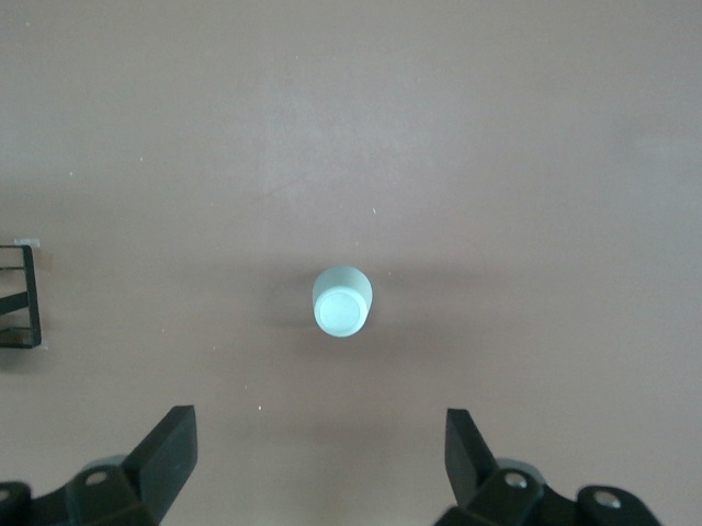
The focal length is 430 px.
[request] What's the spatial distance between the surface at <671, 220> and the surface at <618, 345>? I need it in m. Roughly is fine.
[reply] 0.17 m.
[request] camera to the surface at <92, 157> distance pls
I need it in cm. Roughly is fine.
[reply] 51 cm.
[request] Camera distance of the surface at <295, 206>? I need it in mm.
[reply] 518 mm.
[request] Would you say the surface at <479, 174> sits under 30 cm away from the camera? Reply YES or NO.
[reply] NO.
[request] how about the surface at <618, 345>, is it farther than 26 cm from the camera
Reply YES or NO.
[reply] YES.
